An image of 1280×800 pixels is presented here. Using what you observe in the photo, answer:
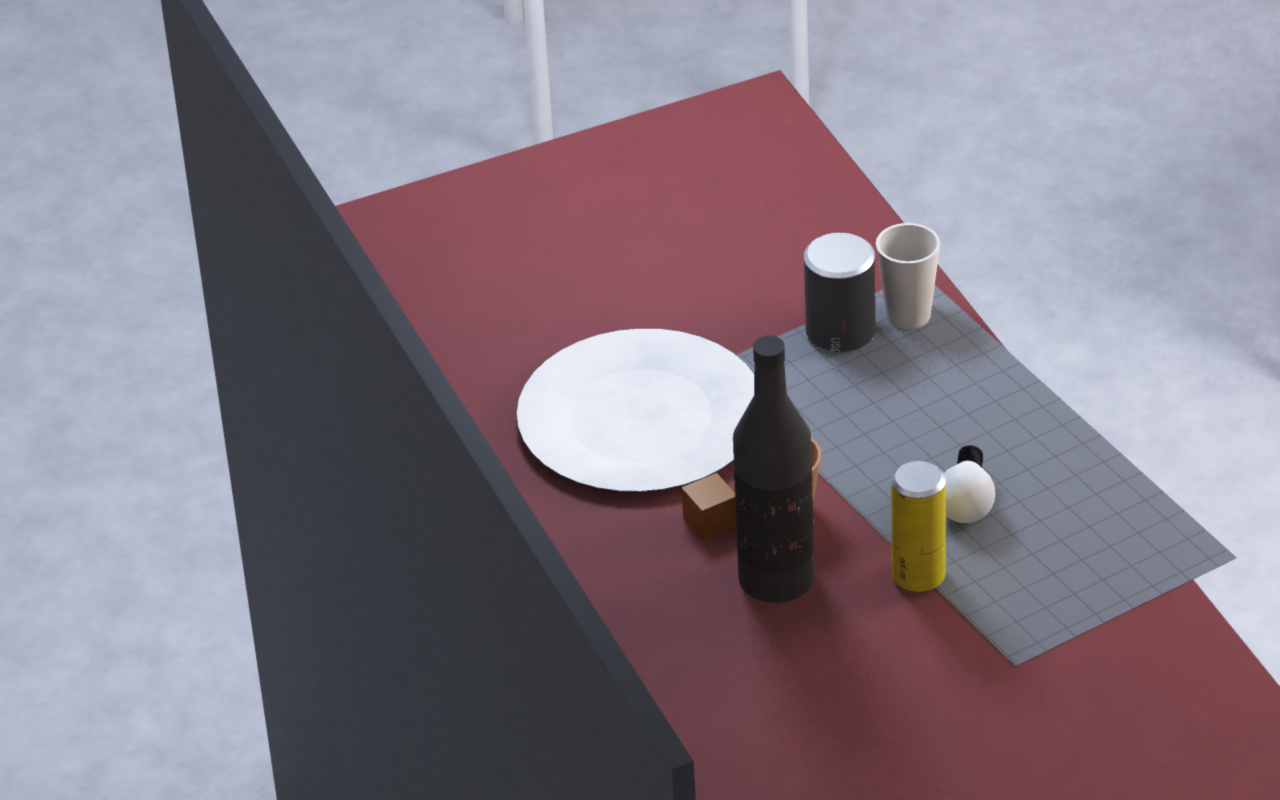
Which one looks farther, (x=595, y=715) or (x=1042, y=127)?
(x=1042, y=127)

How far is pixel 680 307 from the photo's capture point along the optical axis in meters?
4.581

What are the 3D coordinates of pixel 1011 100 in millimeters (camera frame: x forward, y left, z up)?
(6353, -552, 445)

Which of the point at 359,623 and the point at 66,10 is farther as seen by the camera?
the point at 66,10

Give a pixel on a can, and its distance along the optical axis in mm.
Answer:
[918,526], 4166 mm

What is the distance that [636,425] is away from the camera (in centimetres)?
443.1

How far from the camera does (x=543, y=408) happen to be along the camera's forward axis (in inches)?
175.10

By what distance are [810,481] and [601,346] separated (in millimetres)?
436

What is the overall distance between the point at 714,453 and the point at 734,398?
8.9cm

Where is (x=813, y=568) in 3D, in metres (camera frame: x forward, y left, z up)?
(4.238, -0.172, -0.167)

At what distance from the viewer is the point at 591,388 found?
4.479m

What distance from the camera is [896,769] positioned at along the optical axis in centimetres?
404.8

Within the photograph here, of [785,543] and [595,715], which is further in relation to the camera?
[785,543]

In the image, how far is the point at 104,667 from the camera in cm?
552.5

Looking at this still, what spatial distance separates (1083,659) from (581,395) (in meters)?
0.642

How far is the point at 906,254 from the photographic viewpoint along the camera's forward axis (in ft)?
14.870

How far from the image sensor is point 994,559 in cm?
426.0

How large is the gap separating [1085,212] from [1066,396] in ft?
1.331

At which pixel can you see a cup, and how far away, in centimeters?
(908, 273), 447.4 centimeters
